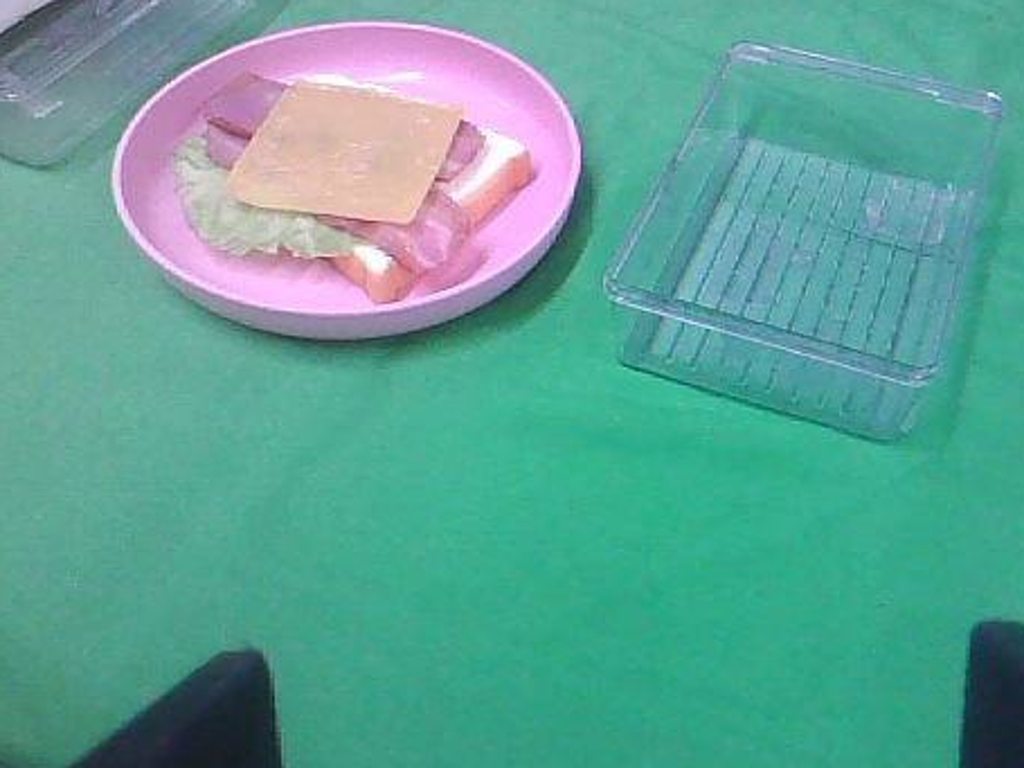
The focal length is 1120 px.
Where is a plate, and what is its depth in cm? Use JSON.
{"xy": [282, 293], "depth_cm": 48.0}
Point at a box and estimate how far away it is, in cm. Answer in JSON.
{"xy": [788, 275], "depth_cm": 51.0}
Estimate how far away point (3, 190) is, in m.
0.53
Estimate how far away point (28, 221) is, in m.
0.52
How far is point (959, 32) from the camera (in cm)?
64.2
